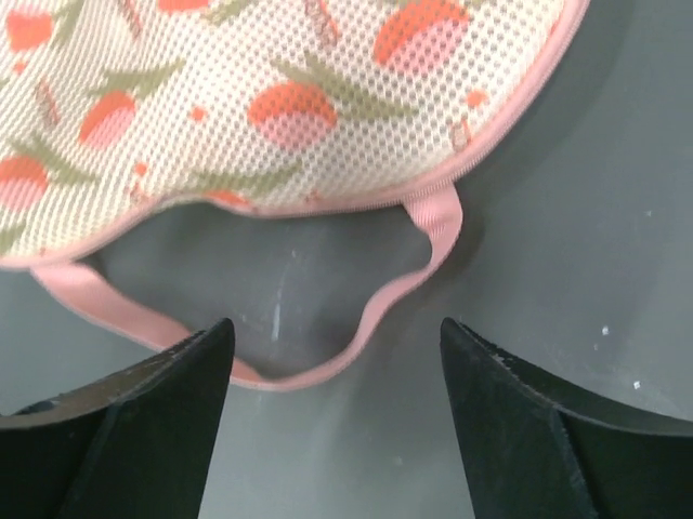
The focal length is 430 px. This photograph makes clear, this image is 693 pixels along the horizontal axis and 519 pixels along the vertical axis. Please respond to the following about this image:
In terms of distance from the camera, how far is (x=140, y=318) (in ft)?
0.639

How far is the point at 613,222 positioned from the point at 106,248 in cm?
22.4

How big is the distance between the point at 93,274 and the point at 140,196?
0.068m

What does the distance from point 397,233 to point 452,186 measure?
3.1 centimetres

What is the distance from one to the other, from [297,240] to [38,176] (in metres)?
0.105

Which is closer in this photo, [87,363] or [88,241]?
[88,241]

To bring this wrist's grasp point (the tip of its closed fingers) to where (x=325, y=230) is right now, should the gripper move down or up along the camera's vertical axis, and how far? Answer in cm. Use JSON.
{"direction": "up", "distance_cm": 3.4}

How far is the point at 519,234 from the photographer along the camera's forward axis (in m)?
0.162

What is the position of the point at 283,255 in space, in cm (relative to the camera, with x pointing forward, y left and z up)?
(18.5, 2.8, 0.3)

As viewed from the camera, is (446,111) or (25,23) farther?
(25,23)

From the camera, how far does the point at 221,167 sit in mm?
154

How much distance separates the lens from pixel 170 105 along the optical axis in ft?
0.494

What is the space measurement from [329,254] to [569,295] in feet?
0.308

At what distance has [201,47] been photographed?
146mm

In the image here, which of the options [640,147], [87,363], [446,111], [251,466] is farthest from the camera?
[87,363]

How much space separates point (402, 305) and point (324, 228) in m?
0.046

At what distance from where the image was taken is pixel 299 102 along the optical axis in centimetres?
14.1

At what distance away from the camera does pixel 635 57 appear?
6.08 inches

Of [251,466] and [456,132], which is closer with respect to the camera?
[456,132]

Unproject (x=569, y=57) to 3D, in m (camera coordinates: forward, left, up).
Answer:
(0.160, -0.085, 0.079)

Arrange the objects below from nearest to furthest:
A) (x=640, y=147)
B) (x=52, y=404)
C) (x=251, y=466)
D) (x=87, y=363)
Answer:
(x=52, y=404) < (x=640, y=147) < (x=251, y=466) < (x=87, y=363)

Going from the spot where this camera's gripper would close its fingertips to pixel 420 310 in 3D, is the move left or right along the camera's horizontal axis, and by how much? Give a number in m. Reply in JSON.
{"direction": "right", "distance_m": 0.033}

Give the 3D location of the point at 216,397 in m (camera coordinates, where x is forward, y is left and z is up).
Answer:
(0.125, 0.039, -0.040)

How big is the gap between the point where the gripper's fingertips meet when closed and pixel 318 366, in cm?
3.8

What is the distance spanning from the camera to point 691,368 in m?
0.145

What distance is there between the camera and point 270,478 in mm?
182

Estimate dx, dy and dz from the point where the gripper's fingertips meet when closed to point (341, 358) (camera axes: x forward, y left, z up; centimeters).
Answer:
(2.4, -0.2, -1.9)
